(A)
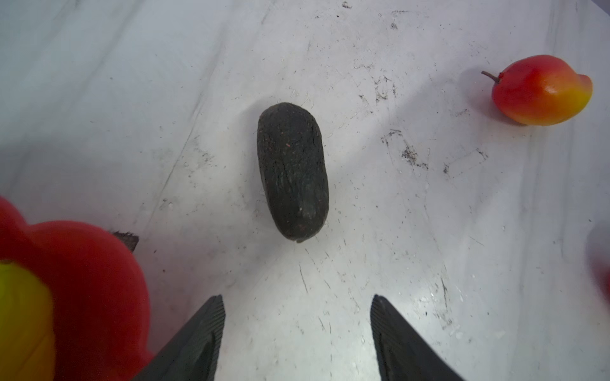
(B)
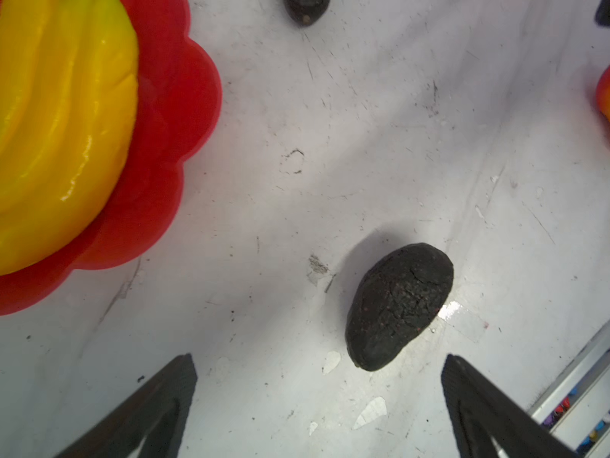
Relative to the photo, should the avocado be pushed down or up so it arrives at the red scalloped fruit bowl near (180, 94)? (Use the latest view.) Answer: up
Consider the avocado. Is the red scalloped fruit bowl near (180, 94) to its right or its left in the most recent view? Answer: left
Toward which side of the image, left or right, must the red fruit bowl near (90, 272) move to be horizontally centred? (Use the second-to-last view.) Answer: right
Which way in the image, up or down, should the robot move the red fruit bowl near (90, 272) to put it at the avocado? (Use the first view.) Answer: up
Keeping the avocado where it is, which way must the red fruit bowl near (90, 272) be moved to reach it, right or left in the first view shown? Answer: right
